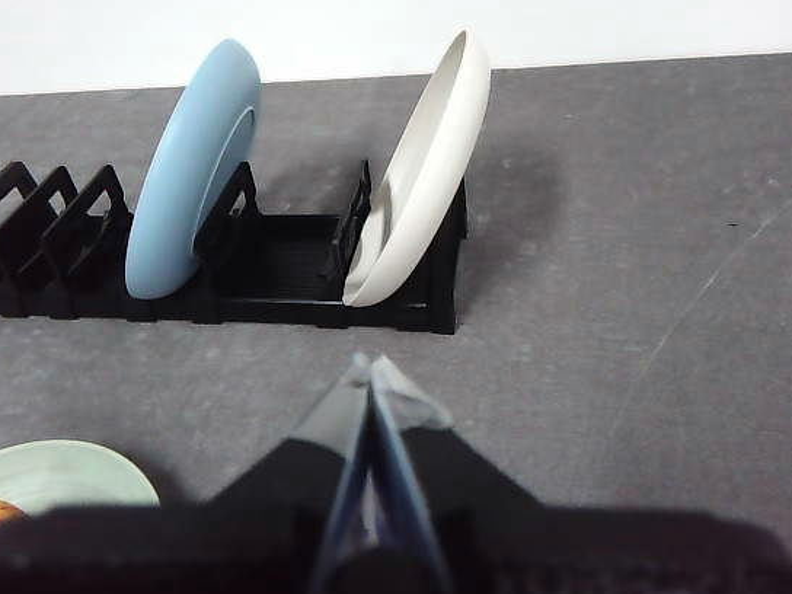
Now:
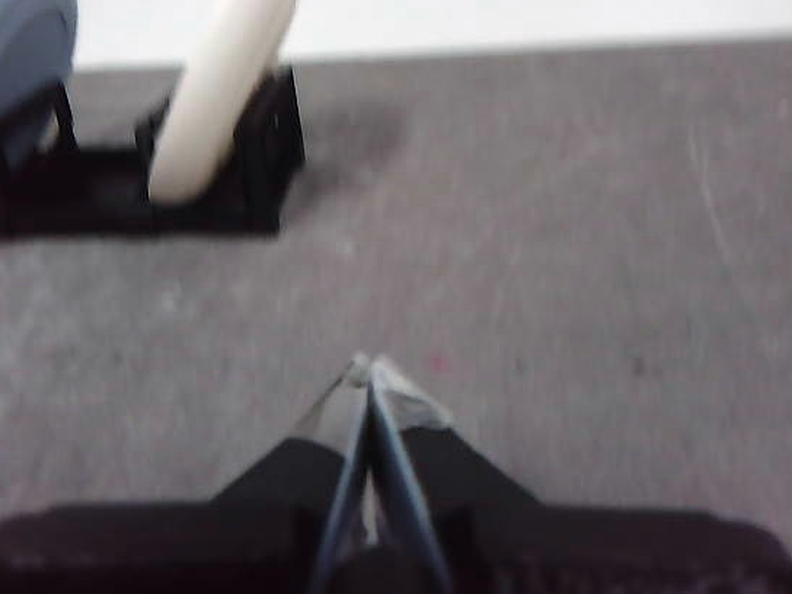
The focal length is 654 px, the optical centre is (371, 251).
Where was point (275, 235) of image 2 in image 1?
[453, 334]
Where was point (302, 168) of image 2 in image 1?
[465, 238]
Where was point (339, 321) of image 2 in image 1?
[528, 445]
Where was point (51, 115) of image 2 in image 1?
[240, 193]
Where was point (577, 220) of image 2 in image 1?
[756, 328]
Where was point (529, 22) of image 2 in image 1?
[688, 32]
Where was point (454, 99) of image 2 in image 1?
[612, 143]
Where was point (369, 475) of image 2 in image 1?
on the gripper
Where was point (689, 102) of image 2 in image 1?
out of view
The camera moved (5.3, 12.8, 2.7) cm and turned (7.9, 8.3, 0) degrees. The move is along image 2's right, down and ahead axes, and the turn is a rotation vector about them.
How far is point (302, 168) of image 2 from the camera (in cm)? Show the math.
In image 1: (465, 238)
Lens distortion: small
With the camera's turn undone = (465, 238) rotated by (-7.9, -8.3, 0) degrees = (370, 328)
Parallax in y = 328 − 168 = 160 px
Pixels from centre = 328 − 251 = 77 px
Depth = (focal length × move down − pixels from centre × move ahead) ÷ parallax = (654 × 12.8 − 77 × 2.7) ÷ 160 = (8371.2 − 207.9) ÷ 160 = 8163.3 ÷ 160 = 51.0 cm
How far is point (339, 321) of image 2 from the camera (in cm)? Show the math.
In image 1: (528, 445)
Lens distortion: small
With the camera's turn undone = (528, 445) rotated by (-7.9, -8.3, 0) degrees = (436, 542)
Parallax in y = 542 − 321 = 221 px
Pixels from centre = 542 − 251 = 291 px
Depth = (focal length × move down − pixels from centre × move ahead) ÷ parallax = (654 × 12.8 − 291 × 2.7) ÷ 221 = (8371.2 − 785.7) ÷ 221 = 7585.5 ÷ 221 = 34.3 cm
